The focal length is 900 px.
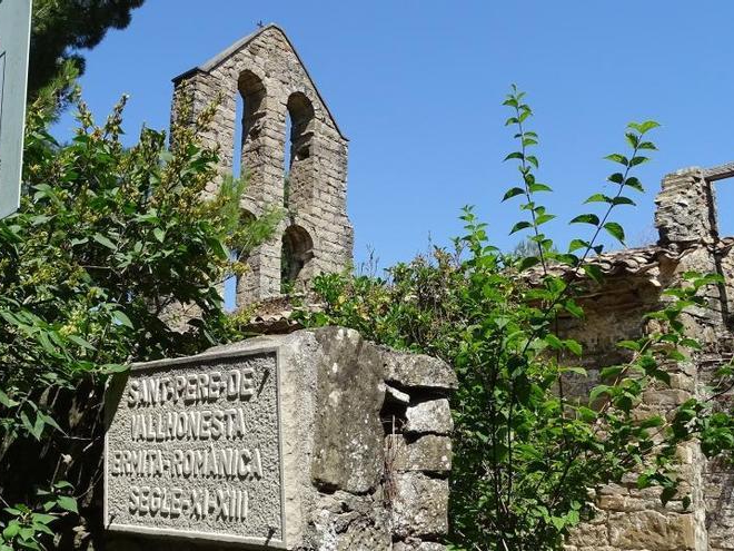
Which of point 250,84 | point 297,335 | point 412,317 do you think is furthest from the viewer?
point 250,84

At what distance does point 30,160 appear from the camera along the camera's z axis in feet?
12.9

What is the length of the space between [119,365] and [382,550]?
1.22 meters

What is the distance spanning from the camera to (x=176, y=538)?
3.11 metres

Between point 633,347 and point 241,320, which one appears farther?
point 241,320

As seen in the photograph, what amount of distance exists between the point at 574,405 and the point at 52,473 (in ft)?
7.40

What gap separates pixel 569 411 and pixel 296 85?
9.59 metres

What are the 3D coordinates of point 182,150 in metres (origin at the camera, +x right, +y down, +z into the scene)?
(-0.88, -0.60, 4.28)

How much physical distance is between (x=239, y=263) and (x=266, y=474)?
184cm

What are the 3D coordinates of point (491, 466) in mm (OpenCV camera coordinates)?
(592, 915, 4310)

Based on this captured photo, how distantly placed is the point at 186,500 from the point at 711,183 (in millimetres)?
8174

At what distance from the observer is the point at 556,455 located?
4105 mm

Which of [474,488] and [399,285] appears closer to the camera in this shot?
[474,488]

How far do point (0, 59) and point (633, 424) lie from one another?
9.22 feet

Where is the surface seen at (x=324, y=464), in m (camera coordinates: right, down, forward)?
(-0.14, 0.60, 2.87)

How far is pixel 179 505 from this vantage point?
3120 millimetres

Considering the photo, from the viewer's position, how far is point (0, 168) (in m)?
2.39

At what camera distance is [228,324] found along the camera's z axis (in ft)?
14.9

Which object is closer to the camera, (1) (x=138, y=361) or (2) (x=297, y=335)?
(2) (x=297, y=335)

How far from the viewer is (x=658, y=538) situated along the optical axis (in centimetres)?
751

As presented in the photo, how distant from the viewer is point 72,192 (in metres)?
4.25

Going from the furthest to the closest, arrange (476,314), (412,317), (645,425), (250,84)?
1. (250,84)
2. (412,317)
3. (476,314)
4. (645,425)

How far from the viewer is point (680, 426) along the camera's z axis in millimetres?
3546
